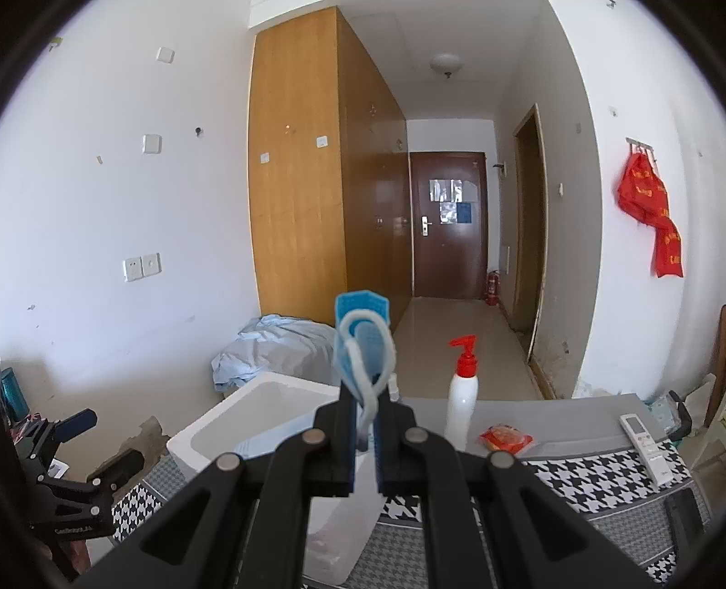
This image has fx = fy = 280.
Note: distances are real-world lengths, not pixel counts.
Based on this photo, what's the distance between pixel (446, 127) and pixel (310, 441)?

About 4090 mm.

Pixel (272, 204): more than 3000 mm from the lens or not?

No.

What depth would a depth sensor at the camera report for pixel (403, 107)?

About 2896 mm.

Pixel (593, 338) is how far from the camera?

About 1013 mm.

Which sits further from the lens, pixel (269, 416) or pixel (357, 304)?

Pixel (269, 416).

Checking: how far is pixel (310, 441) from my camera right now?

About 71 mm.

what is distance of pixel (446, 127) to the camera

About 3215 mm.

